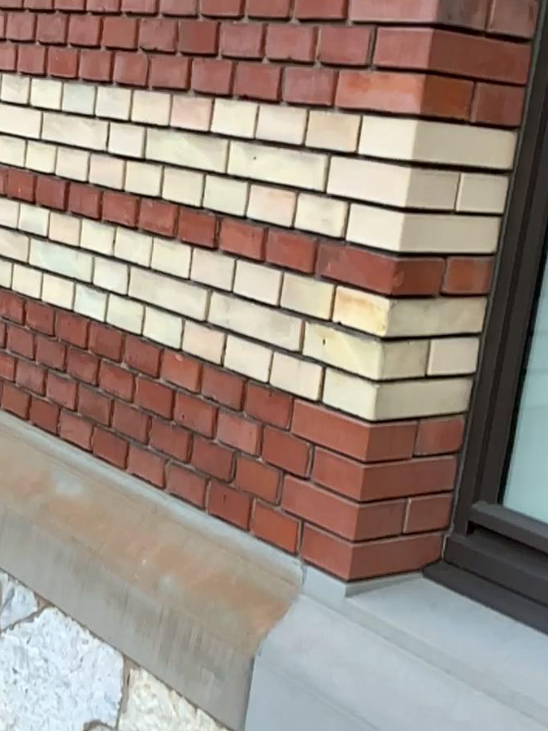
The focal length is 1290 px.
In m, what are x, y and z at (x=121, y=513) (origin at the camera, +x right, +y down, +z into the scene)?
(-0.31, 0.30, 2.59)

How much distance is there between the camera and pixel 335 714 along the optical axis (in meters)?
2.10

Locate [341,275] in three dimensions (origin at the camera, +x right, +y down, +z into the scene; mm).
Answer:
(113, -152, 2204)

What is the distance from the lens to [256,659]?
2.24 metres

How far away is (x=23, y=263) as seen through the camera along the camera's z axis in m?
2.92

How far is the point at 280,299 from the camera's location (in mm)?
2301

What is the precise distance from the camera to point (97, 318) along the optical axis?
2707 millimetres

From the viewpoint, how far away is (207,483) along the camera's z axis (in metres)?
2.47

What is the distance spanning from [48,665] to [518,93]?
153 centimetres

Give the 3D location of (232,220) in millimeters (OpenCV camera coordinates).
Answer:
(-78, -267, 2381)

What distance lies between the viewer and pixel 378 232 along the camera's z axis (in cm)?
217

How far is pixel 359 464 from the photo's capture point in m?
2.18

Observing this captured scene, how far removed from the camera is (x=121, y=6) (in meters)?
2.60
